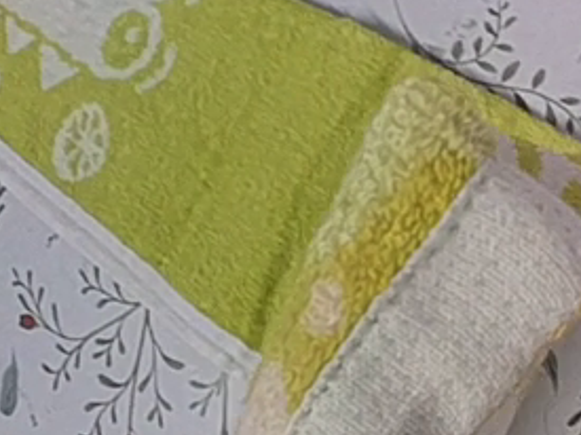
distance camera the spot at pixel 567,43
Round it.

Approx. 22 cm.

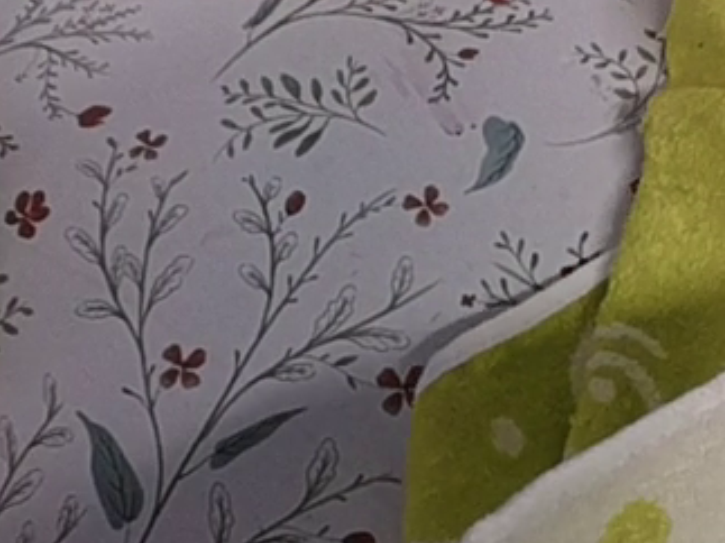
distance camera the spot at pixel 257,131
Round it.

Approx. 24 cm.

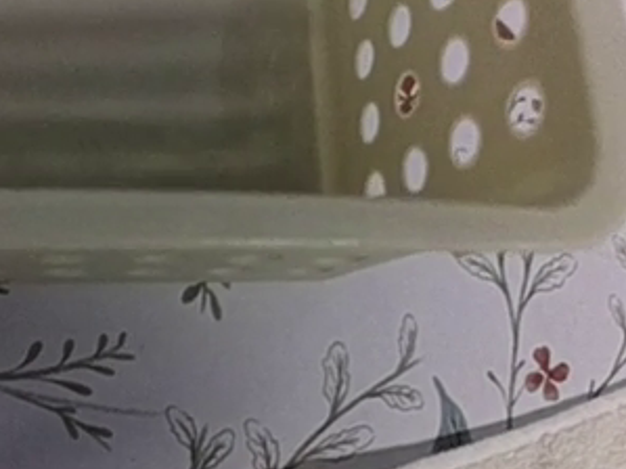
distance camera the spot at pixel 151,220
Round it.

Approx. 7 cm.

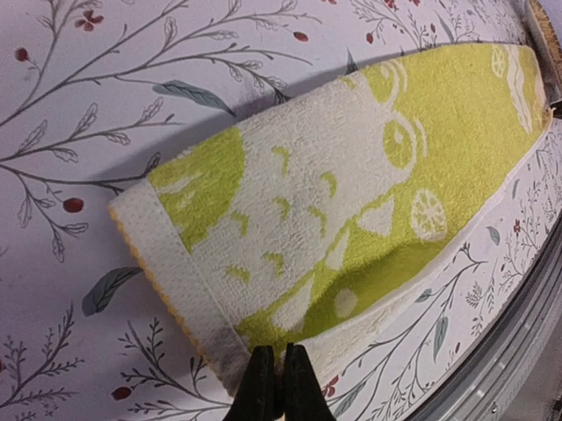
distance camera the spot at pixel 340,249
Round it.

Approx. 13 cm.

